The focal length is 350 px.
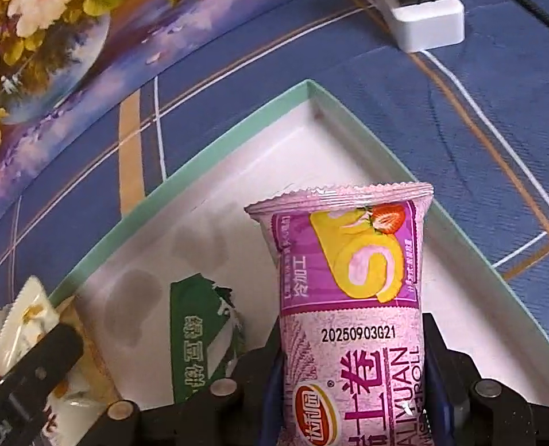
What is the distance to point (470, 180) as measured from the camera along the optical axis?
0.16m

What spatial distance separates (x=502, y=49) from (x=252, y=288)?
22.5 centimetres

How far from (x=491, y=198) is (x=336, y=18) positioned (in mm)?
194

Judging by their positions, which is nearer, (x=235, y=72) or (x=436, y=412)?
(x=436, y=412)

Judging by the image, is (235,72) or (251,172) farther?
(235,72)

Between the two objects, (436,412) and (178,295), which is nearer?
(436,412)

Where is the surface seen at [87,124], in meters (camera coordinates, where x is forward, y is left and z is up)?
(0.330, 0.205, 0.102)

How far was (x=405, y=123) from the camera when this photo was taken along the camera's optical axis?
189mm

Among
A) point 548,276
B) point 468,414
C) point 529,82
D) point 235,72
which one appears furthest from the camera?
point 235,72

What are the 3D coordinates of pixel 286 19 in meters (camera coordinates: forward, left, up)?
(0.273, -0.002, 0.177)

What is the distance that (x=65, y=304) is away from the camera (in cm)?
21.1

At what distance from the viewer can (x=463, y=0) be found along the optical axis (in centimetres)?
21.2

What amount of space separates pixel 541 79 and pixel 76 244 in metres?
0.37

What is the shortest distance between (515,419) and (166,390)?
0.603 feet

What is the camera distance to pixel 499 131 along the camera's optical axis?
0.537ft

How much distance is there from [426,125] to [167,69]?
9.85 inches

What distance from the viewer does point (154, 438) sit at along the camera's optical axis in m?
0.07

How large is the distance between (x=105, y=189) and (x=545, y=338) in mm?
312

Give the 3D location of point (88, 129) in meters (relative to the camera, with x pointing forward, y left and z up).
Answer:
(0.334, 0.204, 0.098)

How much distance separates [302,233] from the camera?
9.7 centimetres

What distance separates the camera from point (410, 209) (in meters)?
0.09

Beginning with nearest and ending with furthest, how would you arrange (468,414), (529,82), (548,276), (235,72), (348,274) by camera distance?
(468,414) → (348,274) → (548,276) → (529,82) → (235,72)

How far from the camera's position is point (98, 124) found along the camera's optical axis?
32.8cm
